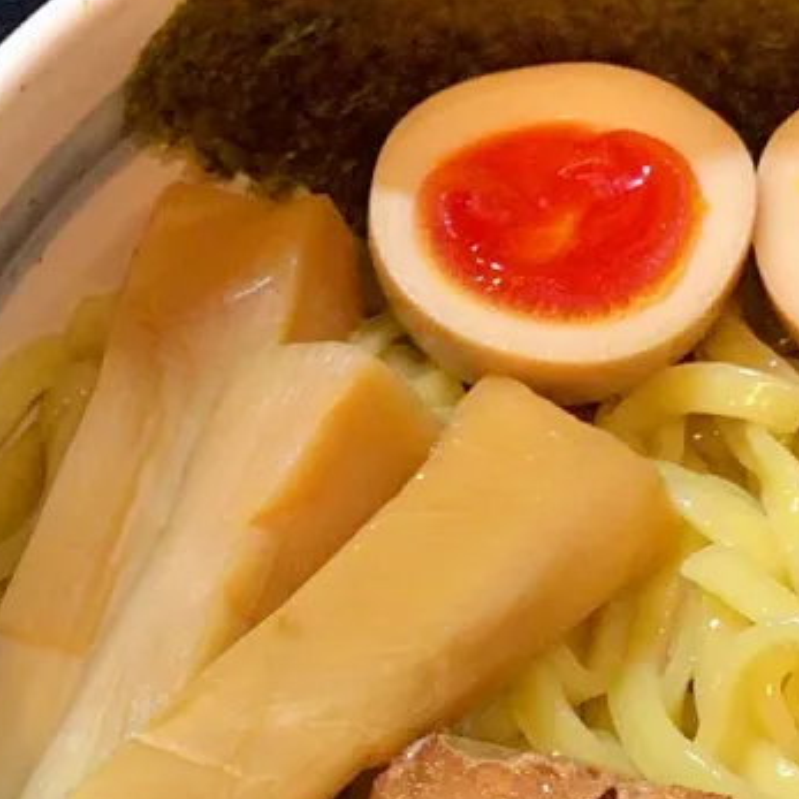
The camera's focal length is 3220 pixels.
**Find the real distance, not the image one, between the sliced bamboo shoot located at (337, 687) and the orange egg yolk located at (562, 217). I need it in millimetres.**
87 millimetres.

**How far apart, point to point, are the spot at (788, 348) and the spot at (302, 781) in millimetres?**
113 millimetres.

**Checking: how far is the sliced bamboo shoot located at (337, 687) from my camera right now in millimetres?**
384 millimetres.

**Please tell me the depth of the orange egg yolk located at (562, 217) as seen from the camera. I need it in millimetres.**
436 millimetres.

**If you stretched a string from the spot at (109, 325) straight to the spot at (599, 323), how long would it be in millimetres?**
66 millimetres.

